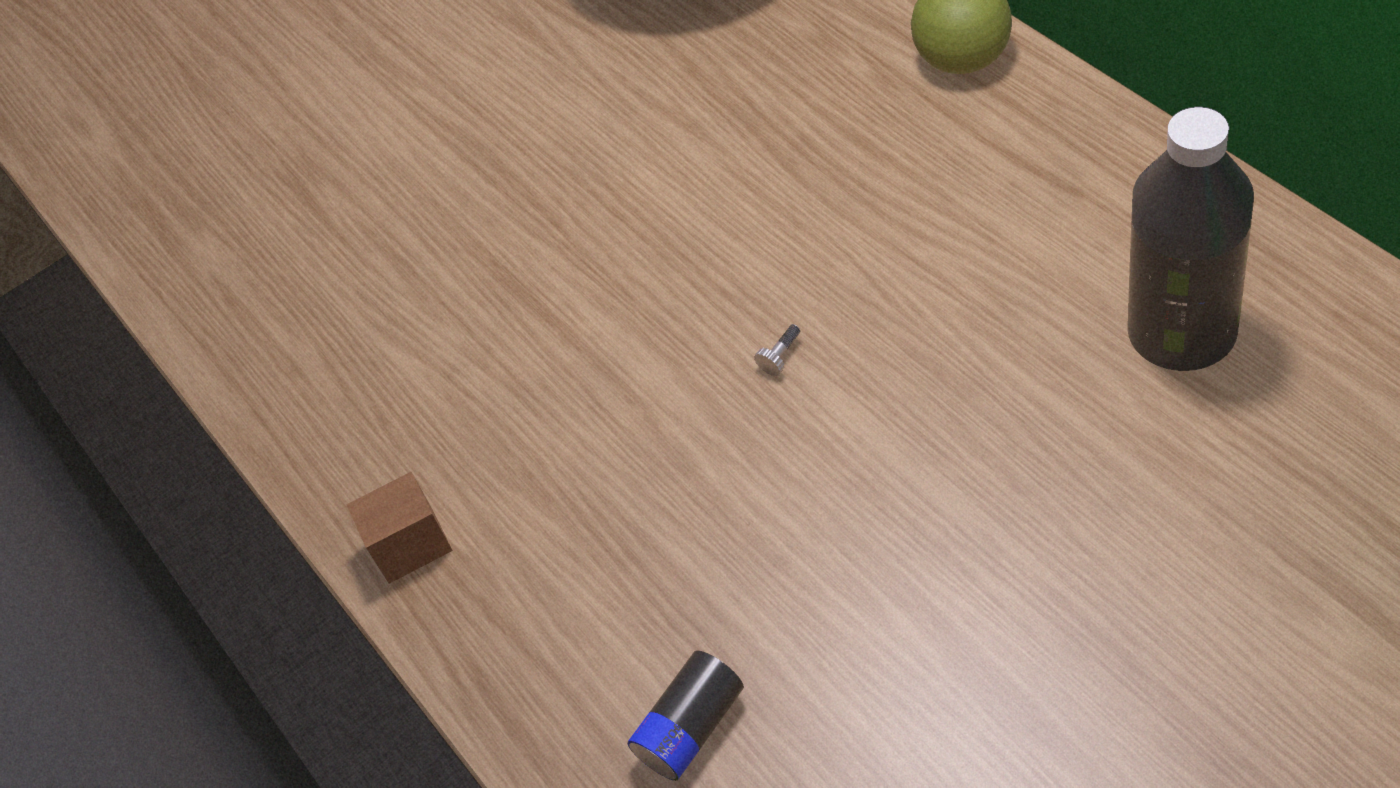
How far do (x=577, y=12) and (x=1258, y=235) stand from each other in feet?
1.723

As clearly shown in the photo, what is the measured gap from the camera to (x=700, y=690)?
898 millimetres

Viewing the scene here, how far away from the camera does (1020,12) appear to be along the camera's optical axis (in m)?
1.786

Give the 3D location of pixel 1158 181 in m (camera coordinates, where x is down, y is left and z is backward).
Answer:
(-0.112, -0.242, -0.910)

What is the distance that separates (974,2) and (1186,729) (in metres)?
0.501

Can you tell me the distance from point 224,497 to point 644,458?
37.67 inches

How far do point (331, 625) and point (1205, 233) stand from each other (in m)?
1.093

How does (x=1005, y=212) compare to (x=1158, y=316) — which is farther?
(x=1005, y=212)

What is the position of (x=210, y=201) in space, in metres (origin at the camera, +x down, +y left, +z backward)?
(-0.138, 0.350, -1.231)

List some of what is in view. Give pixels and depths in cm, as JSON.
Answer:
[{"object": "battery", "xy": [685, 715], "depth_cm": 89.2}, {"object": "bottle", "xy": [1189, 247], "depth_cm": 91.4}]

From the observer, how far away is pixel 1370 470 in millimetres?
941

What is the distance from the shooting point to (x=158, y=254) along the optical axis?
3.965ft

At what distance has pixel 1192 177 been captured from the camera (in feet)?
2.936

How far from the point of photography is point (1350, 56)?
1426 millimetres

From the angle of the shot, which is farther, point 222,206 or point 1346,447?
point 222,206

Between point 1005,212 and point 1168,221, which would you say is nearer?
point 1168,221

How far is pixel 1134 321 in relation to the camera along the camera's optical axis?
99.8 centimetres

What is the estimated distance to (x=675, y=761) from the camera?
0.885 meters
